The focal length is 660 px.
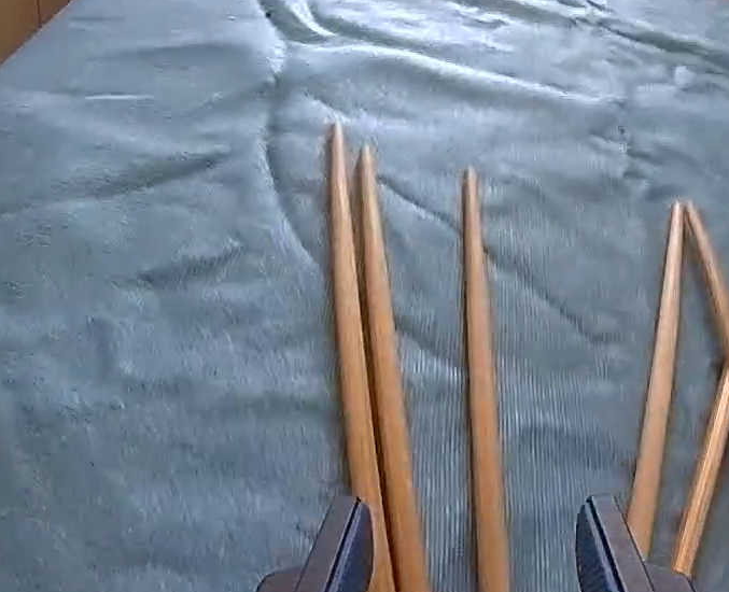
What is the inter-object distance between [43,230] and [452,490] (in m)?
0.16

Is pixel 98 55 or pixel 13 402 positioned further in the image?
pixel 98 55

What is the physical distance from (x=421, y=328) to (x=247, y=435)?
6.4 centimetres

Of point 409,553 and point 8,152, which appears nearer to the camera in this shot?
point 409,553

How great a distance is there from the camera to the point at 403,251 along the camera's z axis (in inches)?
8.86

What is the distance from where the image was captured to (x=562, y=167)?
0.27 meters

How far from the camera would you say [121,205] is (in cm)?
22.2

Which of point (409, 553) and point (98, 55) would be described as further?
point (98, 55)

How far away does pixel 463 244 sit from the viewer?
0.23 metres

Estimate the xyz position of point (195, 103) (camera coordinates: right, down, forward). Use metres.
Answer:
(-0.073, -0.081, 0.267)

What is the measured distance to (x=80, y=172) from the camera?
0.757ft

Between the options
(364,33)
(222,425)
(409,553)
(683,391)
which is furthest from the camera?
(364,33)

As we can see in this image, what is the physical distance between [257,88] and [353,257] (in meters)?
0.11

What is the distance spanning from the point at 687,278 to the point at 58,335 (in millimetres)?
226

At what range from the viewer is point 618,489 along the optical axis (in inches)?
6.81

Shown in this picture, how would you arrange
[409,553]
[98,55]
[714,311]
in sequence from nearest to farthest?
1. [409,553]
2. [714,311]
3. [98,55]

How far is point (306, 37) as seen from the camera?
31.7 cm

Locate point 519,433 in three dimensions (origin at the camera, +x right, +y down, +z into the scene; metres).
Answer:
(0.044, 0.039, 0.183)

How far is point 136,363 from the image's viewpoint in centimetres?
18.2

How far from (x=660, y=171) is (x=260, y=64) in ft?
0.64

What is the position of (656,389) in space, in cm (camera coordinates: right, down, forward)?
(9.2, 2.9, 19.3)

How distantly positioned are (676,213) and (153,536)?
236mm

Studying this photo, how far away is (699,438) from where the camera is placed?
0.19m
